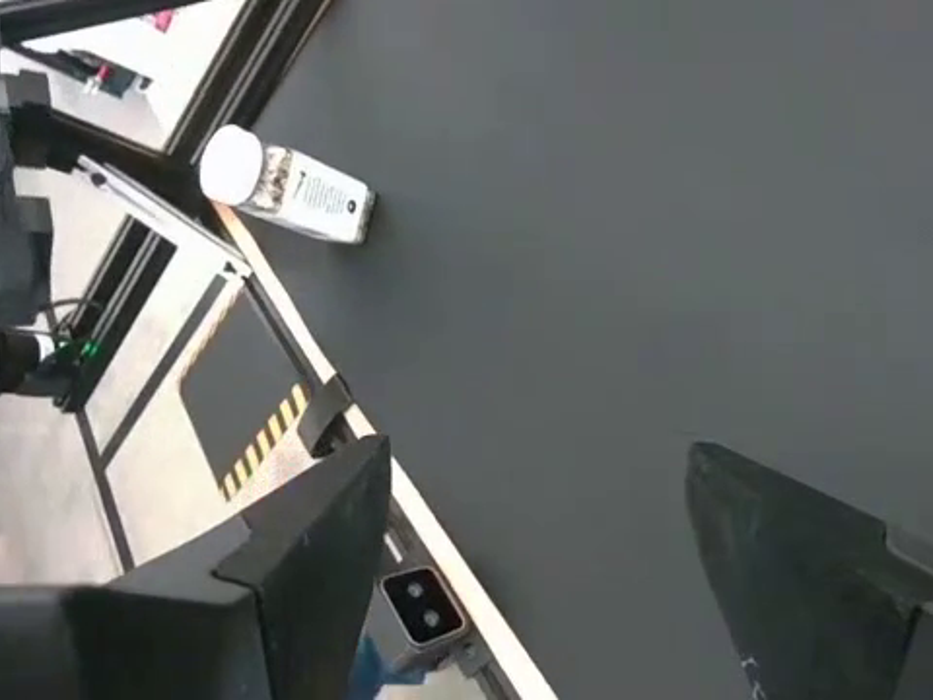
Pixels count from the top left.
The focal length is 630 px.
How far off is the white-lidded jar from the hand's fingertips? Tell me briefly.
=> 12.7 in in a straight line.
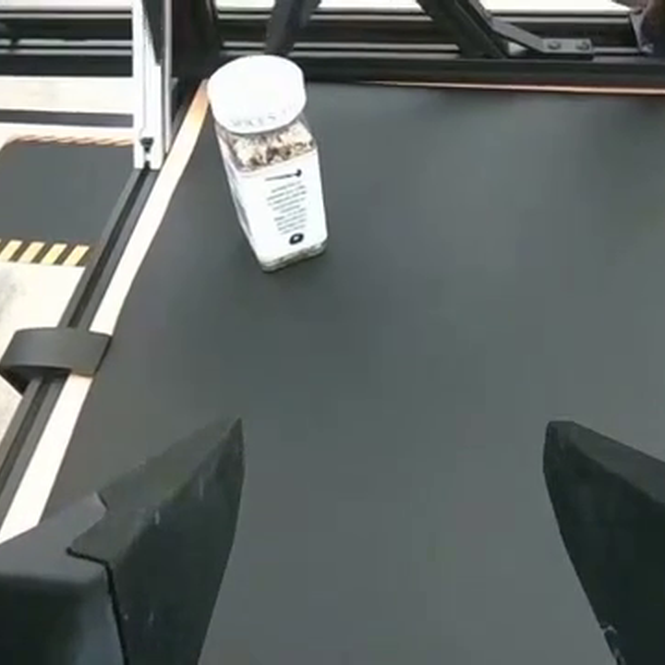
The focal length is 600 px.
How far off is the white-lidded jar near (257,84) from the hand's fingertips? Tell me briefly.
=> 8.8 in in a straight line.
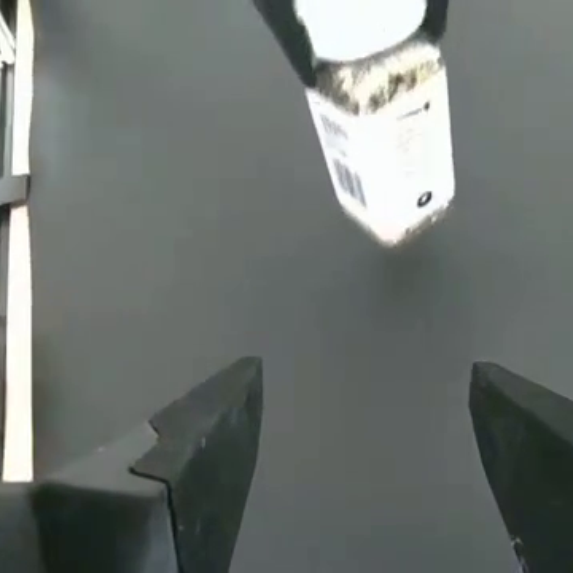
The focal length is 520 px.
How far off is the white lid from the hand's fingertips? Tell me briefly.
=> 4.5 in in a straight line.
